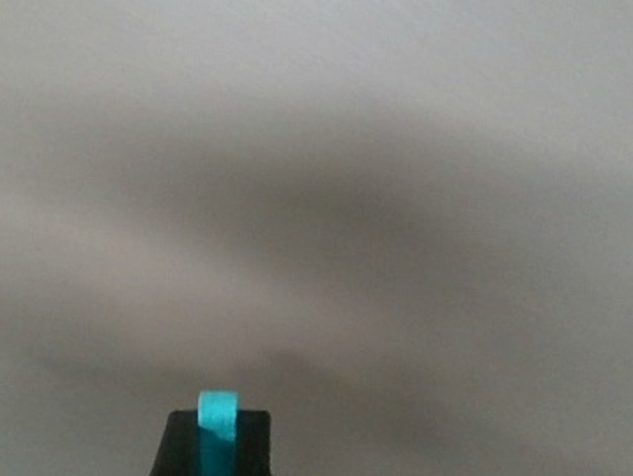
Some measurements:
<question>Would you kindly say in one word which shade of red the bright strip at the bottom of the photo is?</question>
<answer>Teal</answer>
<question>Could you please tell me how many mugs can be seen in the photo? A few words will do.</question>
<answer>No mugs visible</answer>
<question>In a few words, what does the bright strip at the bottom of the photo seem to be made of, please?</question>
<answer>Shiny tape or ribbon</answer>
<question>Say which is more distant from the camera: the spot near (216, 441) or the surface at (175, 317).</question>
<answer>surface at (175, 317)</answer>
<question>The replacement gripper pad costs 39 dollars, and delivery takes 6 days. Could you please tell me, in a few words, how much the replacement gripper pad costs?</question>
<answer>39 dollars</answer>
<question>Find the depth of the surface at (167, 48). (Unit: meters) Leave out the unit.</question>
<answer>0.188</answer>
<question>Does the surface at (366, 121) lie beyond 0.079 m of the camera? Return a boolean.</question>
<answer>True</answer>
